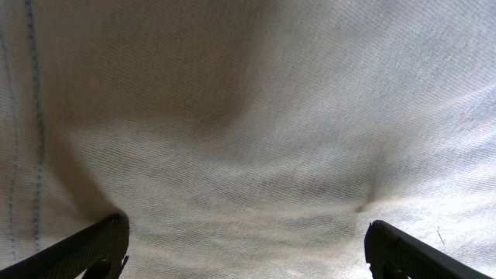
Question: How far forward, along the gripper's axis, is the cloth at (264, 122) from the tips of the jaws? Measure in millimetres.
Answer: 6 mm

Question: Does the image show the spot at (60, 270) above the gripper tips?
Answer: no

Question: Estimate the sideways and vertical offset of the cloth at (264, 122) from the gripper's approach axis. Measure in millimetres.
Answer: 6 mm to the right, 41 mm up

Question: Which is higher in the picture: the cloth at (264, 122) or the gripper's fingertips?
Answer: the cloth at (264, 122)

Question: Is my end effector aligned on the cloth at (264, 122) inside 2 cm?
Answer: no

